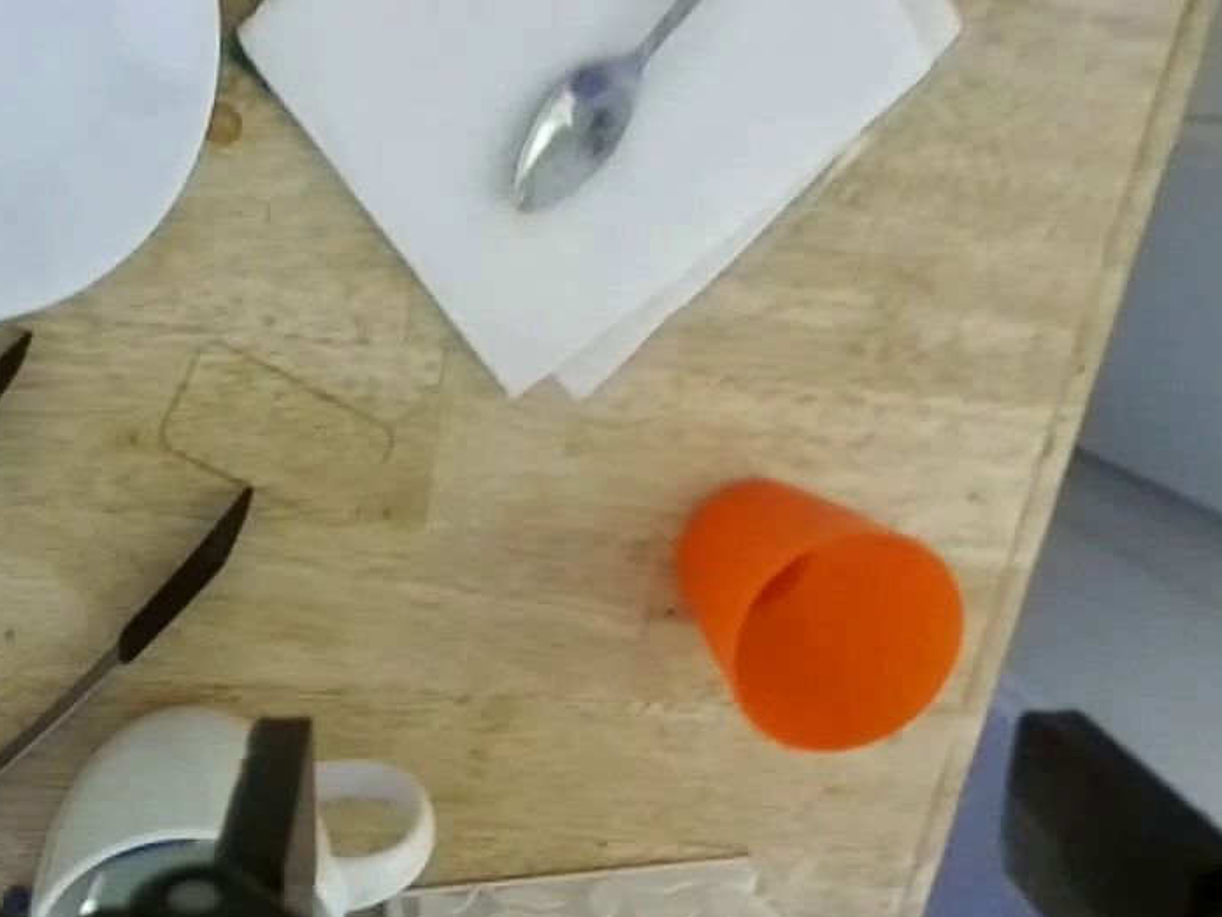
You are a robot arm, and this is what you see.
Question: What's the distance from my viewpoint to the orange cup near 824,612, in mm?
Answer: 443 mm.

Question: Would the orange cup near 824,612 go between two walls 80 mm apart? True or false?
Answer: False.

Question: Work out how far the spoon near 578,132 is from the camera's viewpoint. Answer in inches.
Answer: 15.5 in.

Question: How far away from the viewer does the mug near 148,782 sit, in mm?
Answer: 385 mm.

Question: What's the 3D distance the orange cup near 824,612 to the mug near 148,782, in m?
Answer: 0.233 m.

